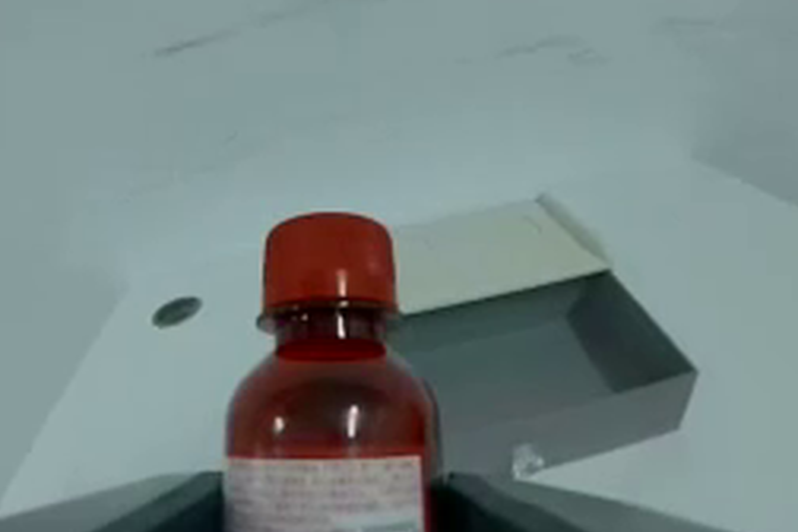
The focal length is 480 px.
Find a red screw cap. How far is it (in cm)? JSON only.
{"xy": [330, 267], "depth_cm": 9.5}
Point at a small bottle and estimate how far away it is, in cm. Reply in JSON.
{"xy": [330, 530], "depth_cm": 7.3}
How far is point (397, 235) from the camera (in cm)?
43.4
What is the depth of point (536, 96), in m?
0.55
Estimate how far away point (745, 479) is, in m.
0.20
